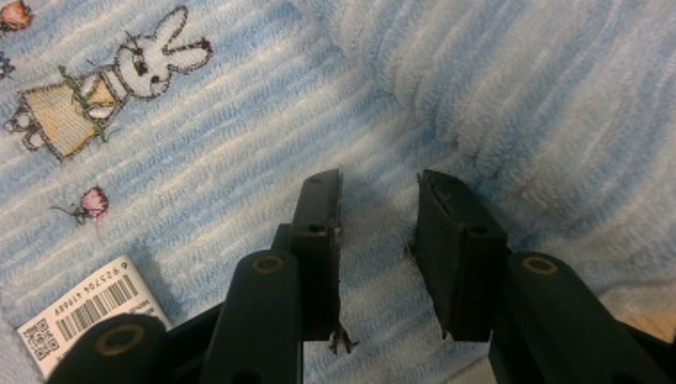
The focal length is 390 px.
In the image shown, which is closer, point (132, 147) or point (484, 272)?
point (484, 272)

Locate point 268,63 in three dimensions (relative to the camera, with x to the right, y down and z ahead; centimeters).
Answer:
(-2.1, -3.9, 11.8)

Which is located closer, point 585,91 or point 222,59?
point 585,91

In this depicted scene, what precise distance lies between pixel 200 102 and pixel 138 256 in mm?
50

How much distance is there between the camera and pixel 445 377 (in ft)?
0.368

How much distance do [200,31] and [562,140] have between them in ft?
0.347

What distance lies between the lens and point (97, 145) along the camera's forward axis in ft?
0.387

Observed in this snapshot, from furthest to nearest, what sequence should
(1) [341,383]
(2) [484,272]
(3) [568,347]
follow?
1. (1) [341,383]
2. (2) [484,272]
3. (3) [568,347]

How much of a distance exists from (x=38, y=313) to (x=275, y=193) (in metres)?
0.079

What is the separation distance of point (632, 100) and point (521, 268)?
4.8 cm

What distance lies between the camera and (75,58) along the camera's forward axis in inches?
4.70

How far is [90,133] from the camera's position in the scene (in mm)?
118

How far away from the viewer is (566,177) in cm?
9.5

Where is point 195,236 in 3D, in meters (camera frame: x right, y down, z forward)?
(-0.043, 0.013, 0.116)

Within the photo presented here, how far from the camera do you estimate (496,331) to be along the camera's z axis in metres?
0.075

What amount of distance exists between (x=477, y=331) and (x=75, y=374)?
0.223 feet

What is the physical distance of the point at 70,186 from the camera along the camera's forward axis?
0.118m

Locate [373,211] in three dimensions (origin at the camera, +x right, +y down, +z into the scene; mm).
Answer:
(9, 5, 97)

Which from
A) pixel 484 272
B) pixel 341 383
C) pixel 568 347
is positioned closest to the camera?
pixel 568 347

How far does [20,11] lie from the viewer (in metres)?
0.120

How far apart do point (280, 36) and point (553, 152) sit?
0.275ft

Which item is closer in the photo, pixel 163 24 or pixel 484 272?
pixel 484 272

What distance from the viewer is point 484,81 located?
8.2 cm
